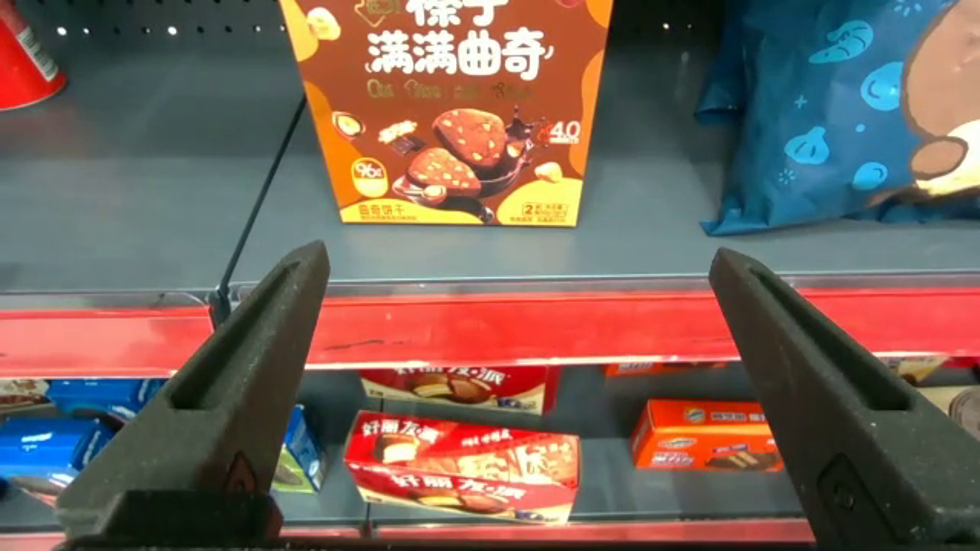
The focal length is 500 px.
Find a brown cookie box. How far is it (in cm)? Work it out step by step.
Position in the image: (458, 106)
Endpoints: (311, 114), (593, 114)
Size in the image = 593 - 311 = 282 px
Physical size ≈ 13.2 cm
Depth = focal length * physical size / size in the image = 500 * 13.2 / 282 = 23.4 cm
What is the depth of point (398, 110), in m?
0.232
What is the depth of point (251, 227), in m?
0.297
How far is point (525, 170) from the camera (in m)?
0.256
